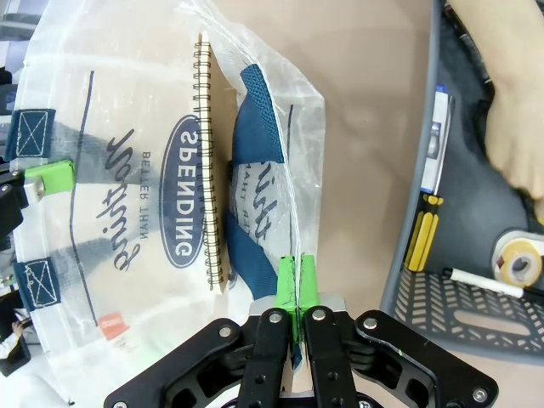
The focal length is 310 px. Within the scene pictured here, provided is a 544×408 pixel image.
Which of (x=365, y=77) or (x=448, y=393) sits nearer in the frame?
(x=448, y=393)

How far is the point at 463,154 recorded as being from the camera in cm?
27.3

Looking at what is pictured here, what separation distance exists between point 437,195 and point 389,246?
74 mm

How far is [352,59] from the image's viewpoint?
31.1cm

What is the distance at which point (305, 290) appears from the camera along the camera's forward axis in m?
0.124

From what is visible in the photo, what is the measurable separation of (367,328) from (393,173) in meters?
0.244

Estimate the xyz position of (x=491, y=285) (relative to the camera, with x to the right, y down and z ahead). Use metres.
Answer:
(0.219, 0.076, 0.253)

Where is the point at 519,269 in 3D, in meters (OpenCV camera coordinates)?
(0.258, 0.062, 0.251)

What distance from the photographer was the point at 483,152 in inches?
10.40

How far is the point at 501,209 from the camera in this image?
26.5cm

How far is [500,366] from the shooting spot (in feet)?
0.883

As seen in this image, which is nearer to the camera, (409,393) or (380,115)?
(409,393)

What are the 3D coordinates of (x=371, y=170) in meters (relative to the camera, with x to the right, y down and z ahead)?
(0.102, -0.042, 0.316)

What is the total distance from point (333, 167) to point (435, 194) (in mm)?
114

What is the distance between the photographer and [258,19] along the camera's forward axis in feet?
1.143

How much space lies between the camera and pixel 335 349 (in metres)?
0.085

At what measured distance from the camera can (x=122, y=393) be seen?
6.9 centimetres

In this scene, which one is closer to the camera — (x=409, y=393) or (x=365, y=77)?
(x=409, y=393)

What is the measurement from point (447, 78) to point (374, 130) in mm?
101

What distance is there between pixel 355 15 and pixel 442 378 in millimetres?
363

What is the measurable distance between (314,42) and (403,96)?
0.122 meters
